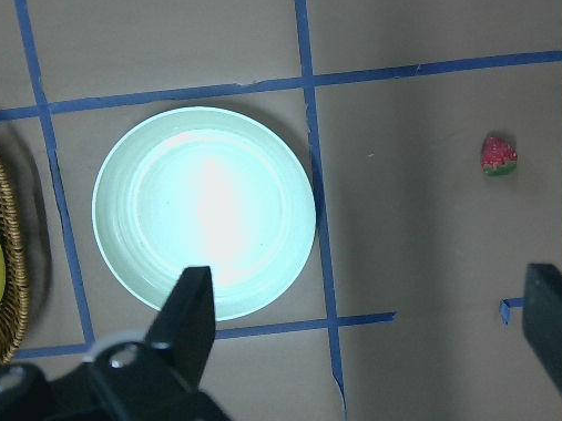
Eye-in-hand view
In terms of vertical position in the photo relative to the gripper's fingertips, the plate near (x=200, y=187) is further up.
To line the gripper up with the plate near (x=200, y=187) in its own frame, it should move 0.14 m left and 0.06 m down.
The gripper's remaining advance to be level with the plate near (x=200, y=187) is 0.30 m.
